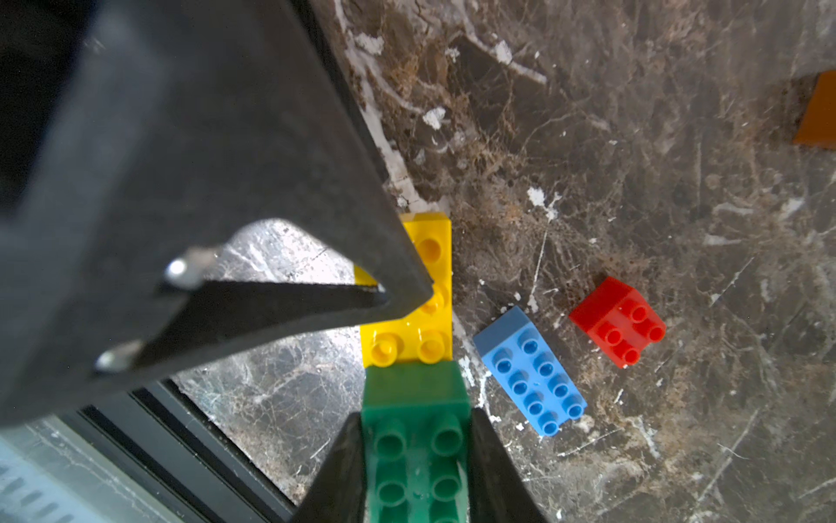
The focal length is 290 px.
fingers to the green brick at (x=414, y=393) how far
Measured from the fingertips, the green brick at (x=414, y=393) is 0.6 inches away.
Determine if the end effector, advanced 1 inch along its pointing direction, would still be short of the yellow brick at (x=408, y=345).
no
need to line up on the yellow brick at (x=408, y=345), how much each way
The end effector points straight at the yellow brick at (x=408, y=345) after shifting 0.1 inches to the left and 0.8 inches up.
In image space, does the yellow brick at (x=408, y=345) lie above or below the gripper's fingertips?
The yellow brick at (x=408, y=345) appears above the gripper's fingertips in the photo.
